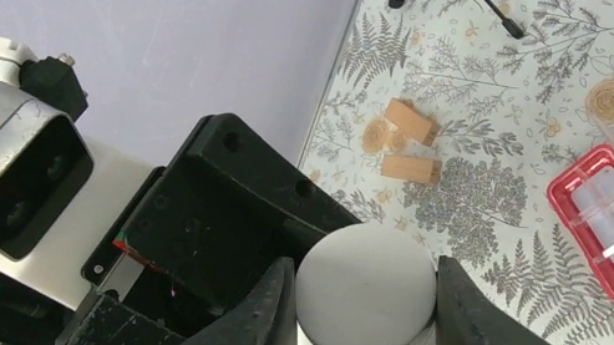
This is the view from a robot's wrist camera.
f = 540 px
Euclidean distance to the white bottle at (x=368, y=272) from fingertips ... 1.1 centimeters
